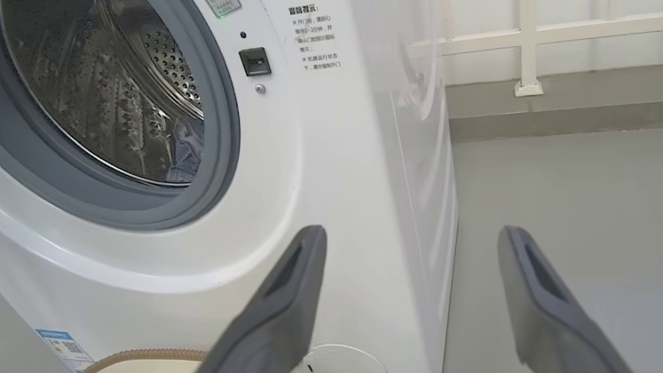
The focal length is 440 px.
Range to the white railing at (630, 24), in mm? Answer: 848 mm
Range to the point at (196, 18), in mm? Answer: 341 mm
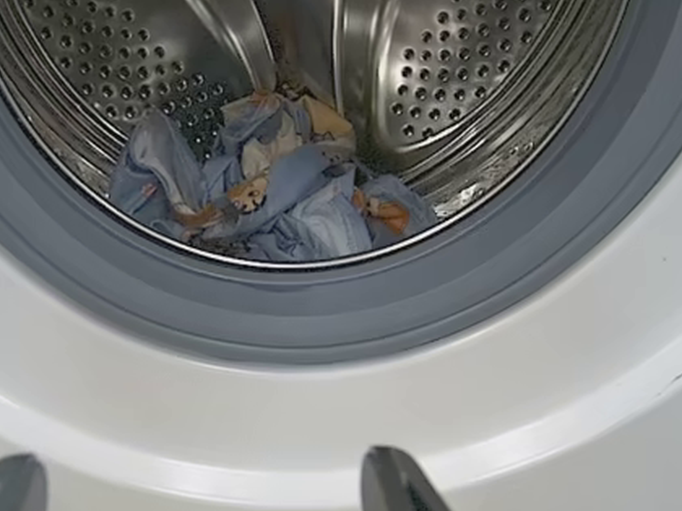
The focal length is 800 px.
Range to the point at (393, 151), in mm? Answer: 596 mm
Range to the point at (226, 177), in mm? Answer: 527 mm
